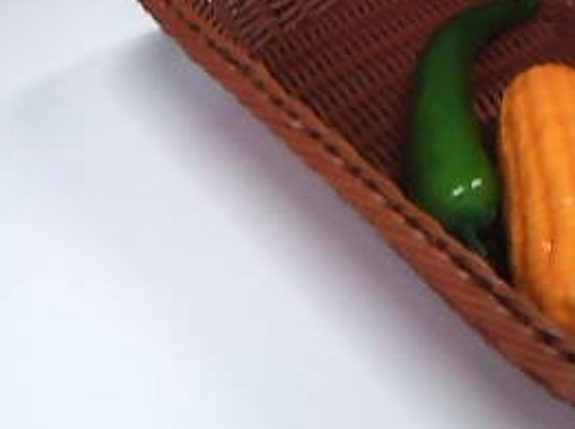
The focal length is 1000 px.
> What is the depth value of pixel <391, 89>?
Close to 45.4 centimetres.
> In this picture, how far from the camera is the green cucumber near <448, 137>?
It's about 38.0 centimetres away.
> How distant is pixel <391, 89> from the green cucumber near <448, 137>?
Estimated: 8.0 centimetres.
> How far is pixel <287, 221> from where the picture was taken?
The depth is 41.8 centimetres.
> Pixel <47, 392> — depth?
Pixel <47, 392> sits about 36.4 centimetres away.
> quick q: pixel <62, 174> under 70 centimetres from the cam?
Yes.
